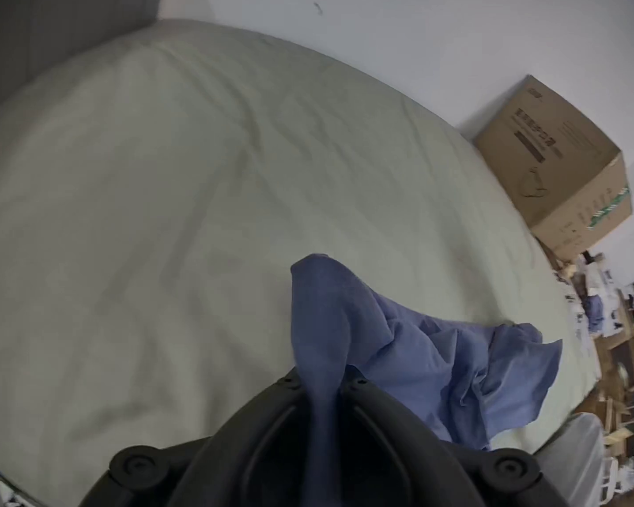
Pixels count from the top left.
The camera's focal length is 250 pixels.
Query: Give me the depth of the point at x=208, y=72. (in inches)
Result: 14 in.
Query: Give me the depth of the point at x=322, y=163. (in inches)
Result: 13 in.
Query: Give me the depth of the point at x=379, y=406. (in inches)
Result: 3 in.
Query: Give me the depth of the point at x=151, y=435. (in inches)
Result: 4 in.
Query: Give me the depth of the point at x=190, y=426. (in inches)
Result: 5 in.
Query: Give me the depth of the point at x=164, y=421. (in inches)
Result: 5 in.
